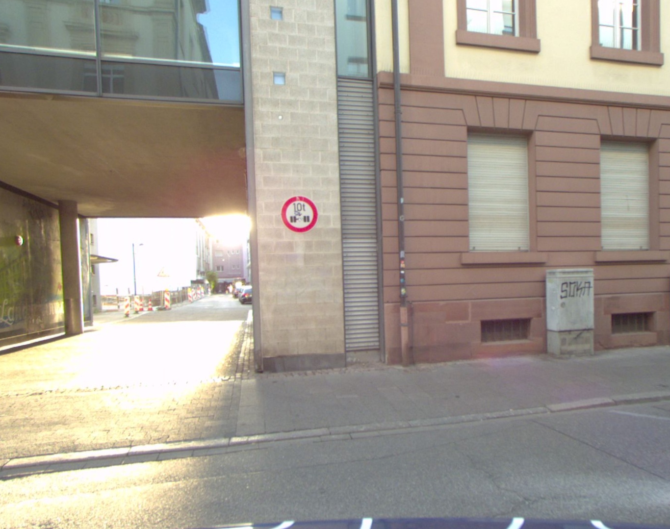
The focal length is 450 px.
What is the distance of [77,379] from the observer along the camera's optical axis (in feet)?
26.0

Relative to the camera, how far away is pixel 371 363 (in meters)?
7.39

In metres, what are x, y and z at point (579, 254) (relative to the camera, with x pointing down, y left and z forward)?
(-0.18, -4.44, 7.79)

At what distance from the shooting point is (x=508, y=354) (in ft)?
24.4

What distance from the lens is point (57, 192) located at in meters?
13.1

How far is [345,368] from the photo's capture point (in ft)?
23.8

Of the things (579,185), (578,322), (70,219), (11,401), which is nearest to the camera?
(11,401)

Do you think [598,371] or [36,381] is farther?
[36,381]

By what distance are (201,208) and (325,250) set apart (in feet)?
33.0

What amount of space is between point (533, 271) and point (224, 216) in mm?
13172

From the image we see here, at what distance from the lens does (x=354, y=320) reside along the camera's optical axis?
739 cm

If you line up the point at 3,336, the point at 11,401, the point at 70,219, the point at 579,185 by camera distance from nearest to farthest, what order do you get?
the point at 11,401 < the point at 579,185 < the point at 3,336 < the point at 70,219

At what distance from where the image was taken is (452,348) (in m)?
7.31

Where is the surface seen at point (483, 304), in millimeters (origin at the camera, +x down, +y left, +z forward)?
(695, -2597, 7498)

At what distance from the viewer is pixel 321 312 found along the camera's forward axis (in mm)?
7086

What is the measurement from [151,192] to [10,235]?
369cm

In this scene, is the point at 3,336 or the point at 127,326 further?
the point at 127,326

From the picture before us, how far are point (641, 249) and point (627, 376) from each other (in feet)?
9.81

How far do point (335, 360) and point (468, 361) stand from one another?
2286 mm

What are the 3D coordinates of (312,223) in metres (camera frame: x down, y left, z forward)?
(-0.63, 0.32, 7.09)

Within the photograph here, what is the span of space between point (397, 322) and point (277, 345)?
76.4 inches

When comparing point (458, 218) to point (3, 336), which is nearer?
point (458, 218)

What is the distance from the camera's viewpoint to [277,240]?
7.01m
